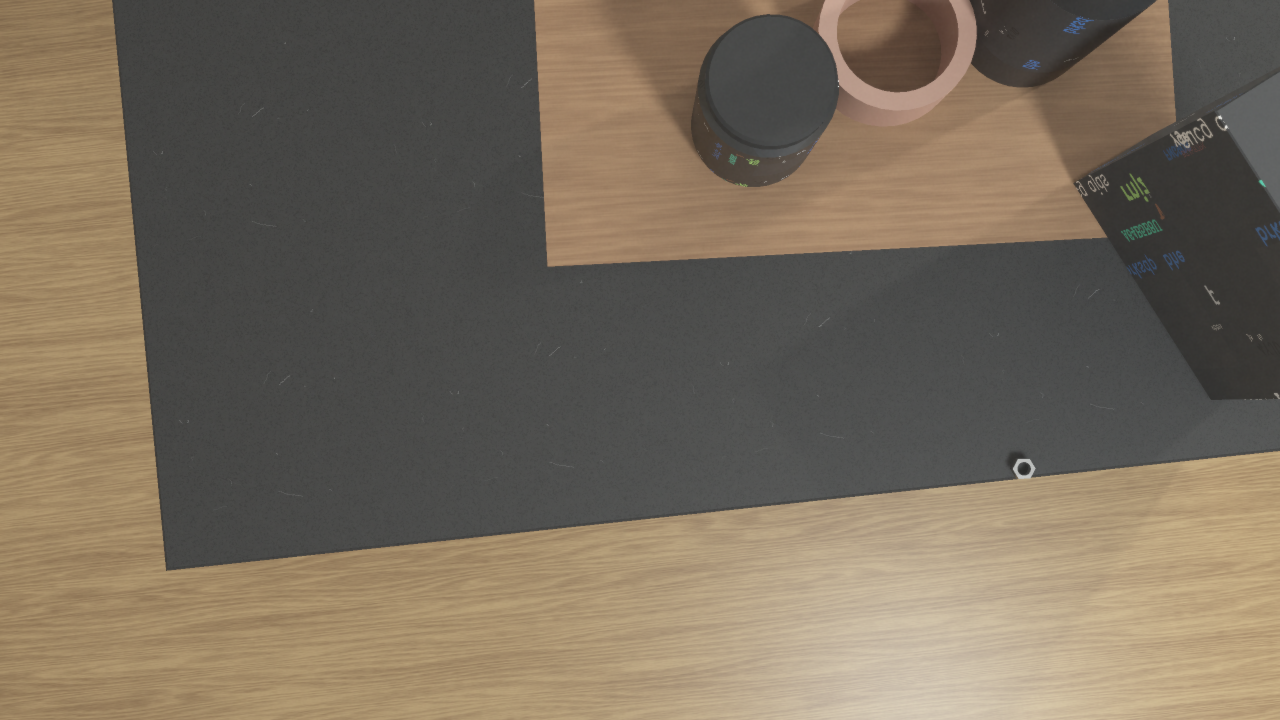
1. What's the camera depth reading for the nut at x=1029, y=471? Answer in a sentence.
From the viewpoint of this photo, the nut at x=1029, y=471 is 873 millimetres away.
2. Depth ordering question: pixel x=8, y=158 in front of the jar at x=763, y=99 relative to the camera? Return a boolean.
False
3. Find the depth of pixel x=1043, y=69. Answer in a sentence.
Measured from the camera, pixel x=1043, y=69 is 838 millimetres away.
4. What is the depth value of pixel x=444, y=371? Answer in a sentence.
The distance from the camera to pixel x=444, y=371 is 880 millimetres.
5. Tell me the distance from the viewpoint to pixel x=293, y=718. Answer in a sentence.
Along the camera's viewing axis, pixel x=293, y=718 is 1758 millimetres out.
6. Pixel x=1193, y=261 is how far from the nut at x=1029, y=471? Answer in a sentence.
A string stretched from the nut at x=1029, y=471 to pixel x=1193, y=261 would measure 172 millimetres.
